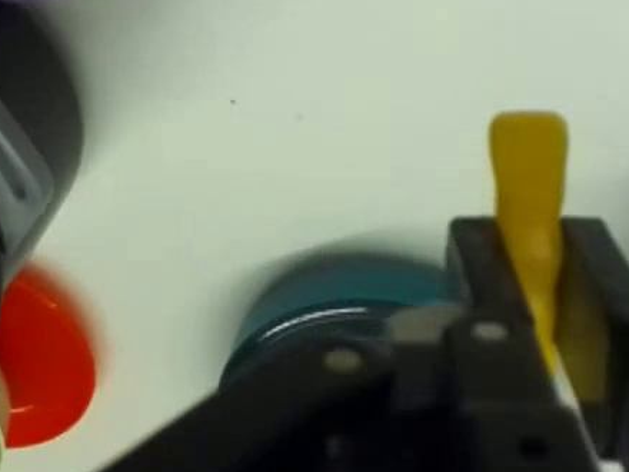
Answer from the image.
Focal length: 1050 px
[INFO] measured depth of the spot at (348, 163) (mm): 349
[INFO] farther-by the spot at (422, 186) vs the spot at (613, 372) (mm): 212
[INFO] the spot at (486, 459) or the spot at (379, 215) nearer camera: spot at (486, 459)
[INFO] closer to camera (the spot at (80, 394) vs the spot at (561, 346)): spot at (561, 346)
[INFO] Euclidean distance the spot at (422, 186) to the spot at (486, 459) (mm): 257
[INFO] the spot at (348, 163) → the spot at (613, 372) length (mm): 216
